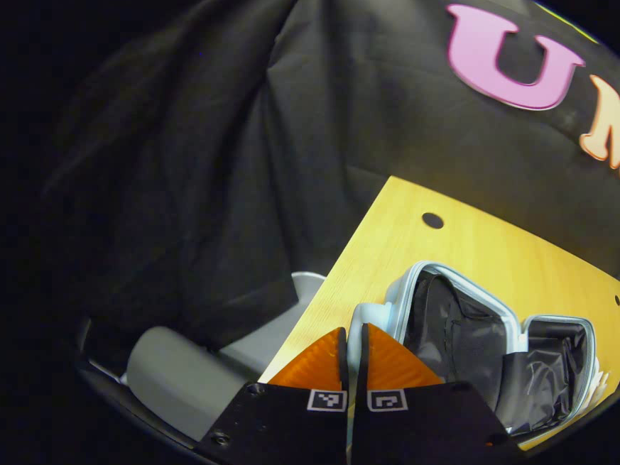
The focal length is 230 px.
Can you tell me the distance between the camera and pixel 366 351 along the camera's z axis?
0.101m

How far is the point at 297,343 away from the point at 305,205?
48.1 cm

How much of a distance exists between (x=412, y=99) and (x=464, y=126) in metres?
0.134

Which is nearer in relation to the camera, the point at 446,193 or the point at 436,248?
the point at 436,248

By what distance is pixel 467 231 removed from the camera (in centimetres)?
42.0

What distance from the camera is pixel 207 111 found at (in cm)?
38.0

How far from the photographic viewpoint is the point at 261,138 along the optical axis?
0.504m

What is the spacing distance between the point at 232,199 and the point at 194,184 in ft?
0.371

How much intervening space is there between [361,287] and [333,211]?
37.8 cm

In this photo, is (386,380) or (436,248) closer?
(386,380)

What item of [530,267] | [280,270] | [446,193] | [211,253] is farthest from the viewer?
[280,270]

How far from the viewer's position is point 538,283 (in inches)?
11.74

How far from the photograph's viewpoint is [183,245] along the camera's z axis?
1.908 feet

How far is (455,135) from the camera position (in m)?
0.384

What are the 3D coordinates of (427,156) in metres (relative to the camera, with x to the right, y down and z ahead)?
(0.271, -0.211, 0.462)

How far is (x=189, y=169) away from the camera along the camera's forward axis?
451 mm

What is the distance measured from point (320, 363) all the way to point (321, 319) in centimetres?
20.3

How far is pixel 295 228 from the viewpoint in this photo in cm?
72.7

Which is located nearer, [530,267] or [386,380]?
[386,380]

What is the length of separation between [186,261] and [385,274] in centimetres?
55.7

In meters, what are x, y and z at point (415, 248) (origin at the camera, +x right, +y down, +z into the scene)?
(0.194, 0.033, 0.384)

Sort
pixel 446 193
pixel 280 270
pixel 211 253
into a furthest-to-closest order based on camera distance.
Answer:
pixel 280 270
pixel 211 253
pixel 446 193

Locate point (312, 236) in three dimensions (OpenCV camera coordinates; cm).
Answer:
(0.6, 1.6, 74.5)
